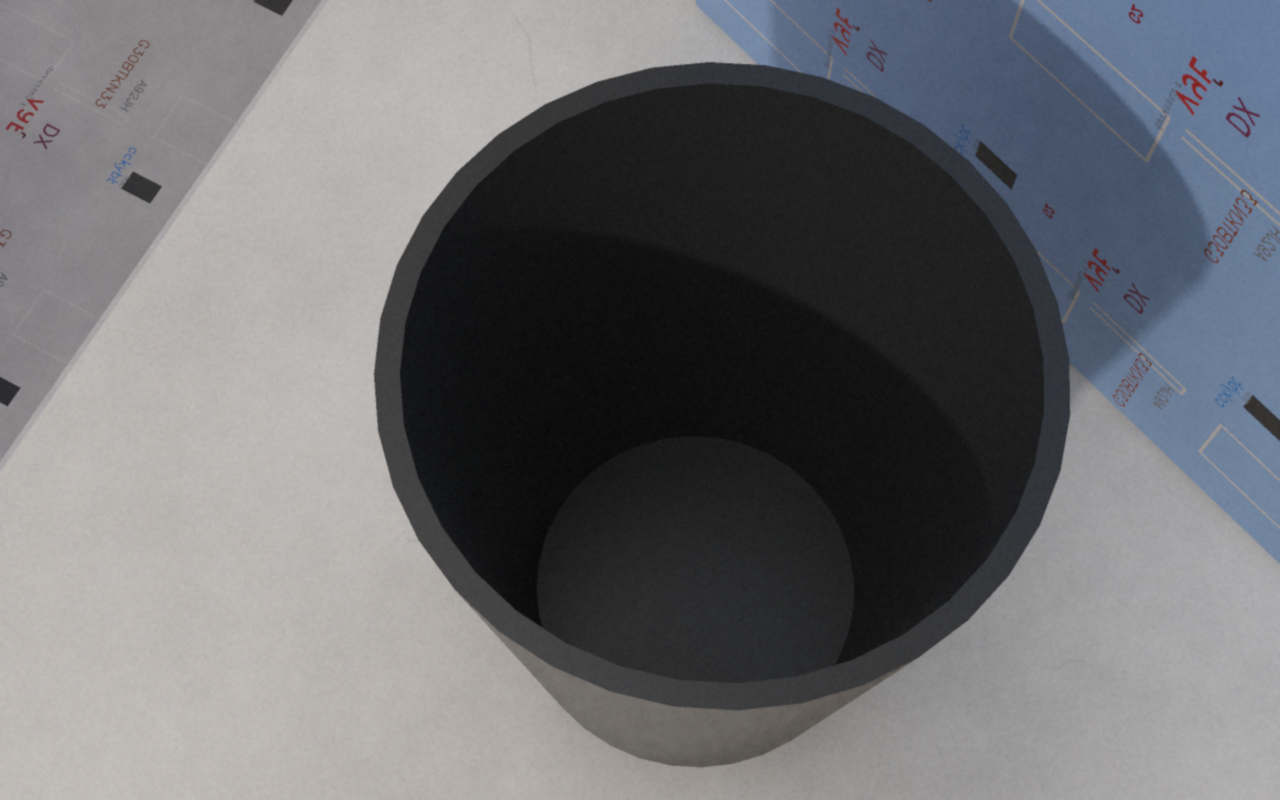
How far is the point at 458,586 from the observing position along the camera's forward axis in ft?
0.736

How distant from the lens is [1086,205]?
0.299 m

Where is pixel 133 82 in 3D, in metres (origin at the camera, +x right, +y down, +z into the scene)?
(-0.351, -0.220, 1.406)

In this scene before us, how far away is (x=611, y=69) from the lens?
35.9 cm

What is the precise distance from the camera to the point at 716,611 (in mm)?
320

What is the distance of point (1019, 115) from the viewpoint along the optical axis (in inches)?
11.70

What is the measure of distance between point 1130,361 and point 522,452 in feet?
0.324

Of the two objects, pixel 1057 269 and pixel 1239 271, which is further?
pixel 1057 269

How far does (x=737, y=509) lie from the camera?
12.82 inches

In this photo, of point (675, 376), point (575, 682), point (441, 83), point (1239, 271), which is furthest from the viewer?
point (441, 83)

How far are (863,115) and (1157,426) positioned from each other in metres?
0.108

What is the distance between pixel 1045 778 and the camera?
315 millimetres

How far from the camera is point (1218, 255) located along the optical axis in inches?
11.00

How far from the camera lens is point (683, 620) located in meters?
0.319

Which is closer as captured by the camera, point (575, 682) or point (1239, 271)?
point (575, 682)

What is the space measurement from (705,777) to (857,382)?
0.223 ft

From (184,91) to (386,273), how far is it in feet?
3.643

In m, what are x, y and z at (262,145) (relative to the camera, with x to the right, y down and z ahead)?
(-0.066, -0.044, 0.353)

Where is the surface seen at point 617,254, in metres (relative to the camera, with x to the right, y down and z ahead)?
(-0.003, -0.020, 0.277)

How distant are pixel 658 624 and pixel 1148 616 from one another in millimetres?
79

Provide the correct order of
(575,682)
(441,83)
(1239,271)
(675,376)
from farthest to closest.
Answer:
(441,83), (675,376), (1239,271), (575,682)

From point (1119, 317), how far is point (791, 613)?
69mm

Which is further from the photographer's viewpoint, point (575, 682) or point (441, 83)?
point (441, 83)
